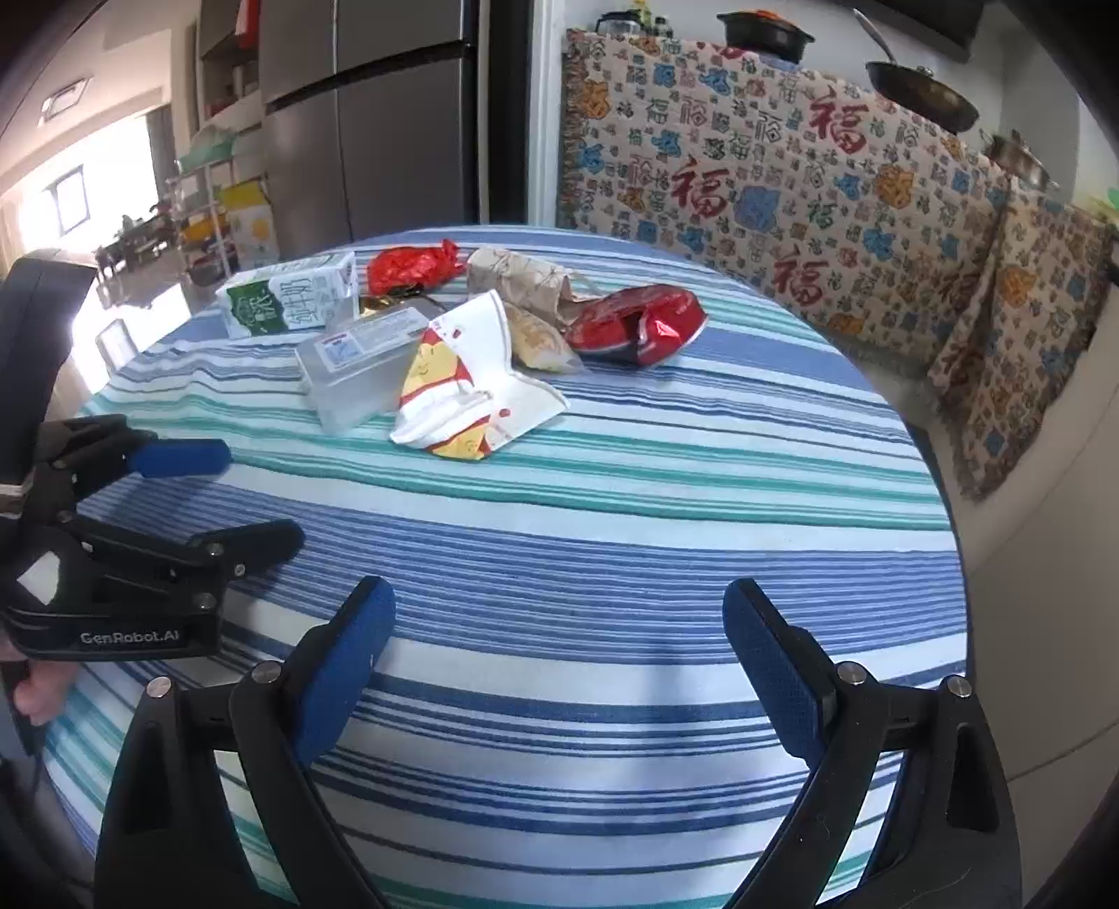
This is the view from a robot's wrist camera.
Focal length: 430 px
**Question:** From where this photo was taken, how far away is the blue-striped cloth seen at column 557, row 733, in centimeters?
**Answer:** 12

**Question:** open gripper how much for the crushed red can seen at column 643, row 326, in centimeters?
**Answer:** 4

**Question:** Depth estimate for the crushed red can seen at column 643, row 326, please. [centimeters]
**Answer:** 20

